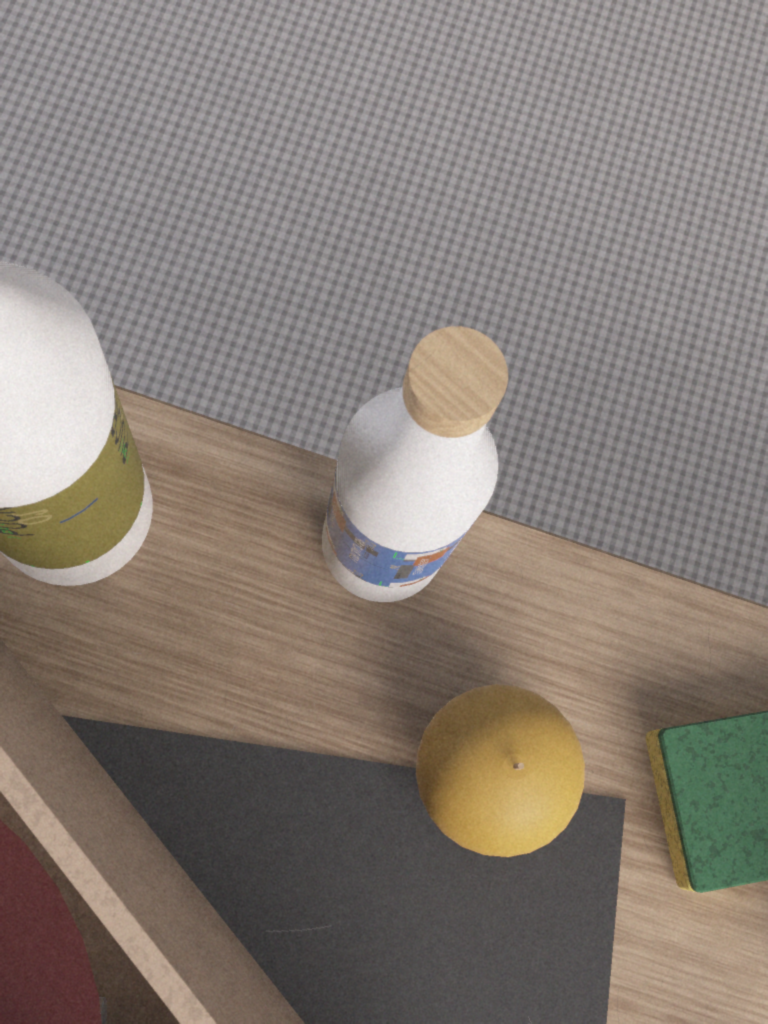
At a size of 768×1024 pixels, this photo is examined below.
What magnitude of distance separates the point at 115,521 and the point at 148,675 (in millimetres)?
91

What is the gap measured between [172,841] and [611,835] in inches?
7.96

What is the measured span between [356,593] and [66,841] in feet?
0.853

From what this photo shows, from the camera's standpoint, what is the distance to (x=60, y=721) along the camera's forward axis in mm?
516

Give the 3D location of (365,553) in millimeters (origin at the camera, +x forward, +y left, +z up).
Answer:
(481, 8, -17)

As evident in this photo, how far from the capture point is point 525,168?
1347 millimetres

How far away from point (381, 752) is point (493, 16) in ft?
3.606

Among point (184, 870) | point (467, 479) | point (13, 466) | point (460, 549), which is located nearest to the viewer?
point (13, 466)

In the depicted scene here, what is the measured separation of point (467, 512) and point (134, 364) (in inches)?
34.60

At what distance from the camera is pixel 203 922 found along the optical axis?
0.451m

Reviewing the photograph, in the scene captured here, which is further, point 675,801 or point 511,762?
point 675,801

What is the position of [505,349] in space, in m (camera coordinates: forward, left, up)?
(1.290, -0.133, 0.178)

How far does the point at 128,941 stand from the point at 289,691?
24.3 cm

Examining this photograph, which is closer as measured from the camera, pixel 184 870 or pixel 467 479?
pixel 467 479

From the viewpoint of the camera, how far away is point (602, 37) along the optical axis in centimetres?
140.0

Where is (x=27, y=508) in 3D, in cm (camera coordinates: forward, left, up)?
(41.7, 12.6, 0.1)

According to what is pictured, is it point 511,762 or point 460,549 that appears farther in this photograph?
point 460,549

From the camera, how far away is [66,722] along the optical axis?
1.762 ft

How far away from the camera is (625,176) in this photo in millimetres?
1357

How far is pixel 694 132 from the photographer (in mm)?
1380

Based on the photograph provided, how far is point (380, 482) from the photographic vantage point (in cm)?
41.7

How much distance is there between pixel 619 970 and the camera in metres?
0.538

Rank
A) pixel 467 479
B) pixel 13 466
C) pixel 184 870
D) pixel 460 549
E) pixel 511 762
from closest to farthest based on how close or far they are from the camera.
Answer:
pixel 13 466, pixel 467 479, pixel 511 762, pixel 184 870, pixel 460 549
